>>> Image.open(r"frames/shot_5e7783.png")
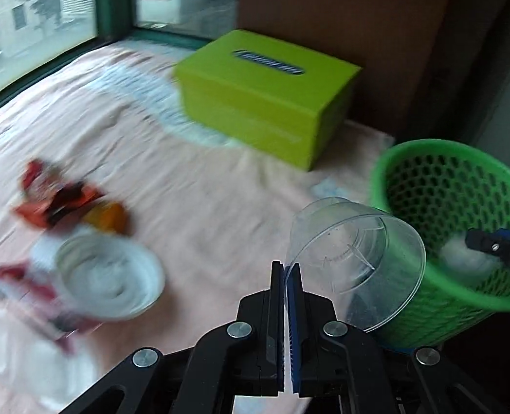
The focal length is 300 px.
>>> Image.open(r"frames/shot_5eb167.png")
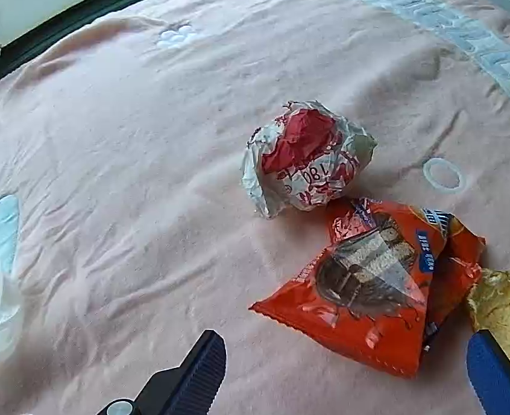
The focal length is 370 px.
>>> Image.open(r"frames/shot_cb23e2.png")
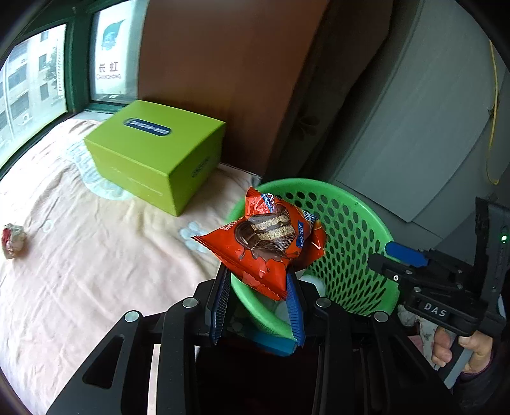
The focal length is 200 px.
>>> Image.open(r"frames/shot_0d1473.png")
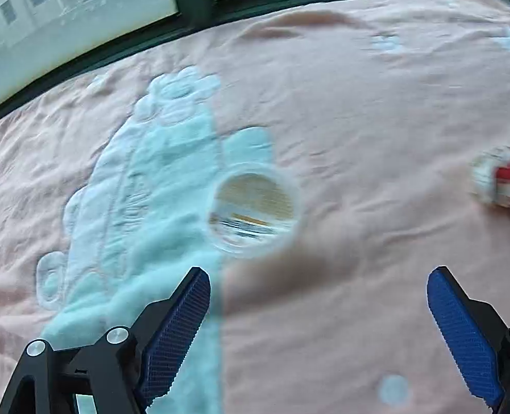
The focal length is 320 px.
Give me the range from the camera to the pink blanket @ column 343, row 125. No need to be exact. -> The pink blanket @ column 343, row 125 sits about 27 cm away.
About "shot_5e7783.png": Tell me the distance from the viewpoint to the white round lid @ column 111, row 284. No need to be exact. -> The camera is 23 cm from the white round lid @ column 111, row 284.
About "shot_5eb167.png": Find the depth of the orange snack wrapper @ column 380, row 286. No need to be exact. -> I'd estimate 13 cm.
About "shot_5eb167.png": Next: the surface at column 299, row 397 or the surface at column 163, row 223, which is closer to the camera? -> The surface at column 299, row 397 is closer to the camera.
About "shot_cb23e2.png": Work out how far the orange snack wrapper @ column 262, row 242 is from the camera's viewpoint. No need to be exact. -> That's 12 cm.
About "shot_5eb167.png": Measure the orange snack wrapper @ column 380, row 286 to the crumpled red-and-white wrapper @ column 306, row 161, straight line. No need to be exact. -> Looks like 6 cm.
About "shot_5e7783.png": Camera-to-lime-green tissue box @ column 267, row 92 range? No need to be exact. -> 31 cm from the camera.
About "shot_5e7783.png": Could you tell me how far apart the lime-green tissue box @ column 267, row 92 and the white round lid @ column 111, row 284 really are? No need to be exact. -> approx 25 cm
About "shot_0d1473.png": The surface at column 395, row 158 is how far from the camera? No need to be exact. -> It's about 24 cm away.
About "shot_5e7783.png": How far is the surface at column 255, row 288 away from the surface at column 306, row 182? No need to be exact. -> About 15 cm.
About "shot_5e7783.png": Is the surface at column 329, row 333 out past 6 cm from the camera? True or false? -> True
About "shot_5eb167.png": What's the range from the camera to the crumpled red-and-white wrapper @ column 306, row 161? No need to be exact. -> Looks like 16 cm.
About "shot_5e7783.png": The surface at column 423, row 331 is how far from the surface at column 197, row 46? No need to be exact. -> Close to 70 cm.
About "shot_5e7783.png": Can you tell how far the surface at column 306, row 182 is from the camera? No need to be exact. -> 35 cm.
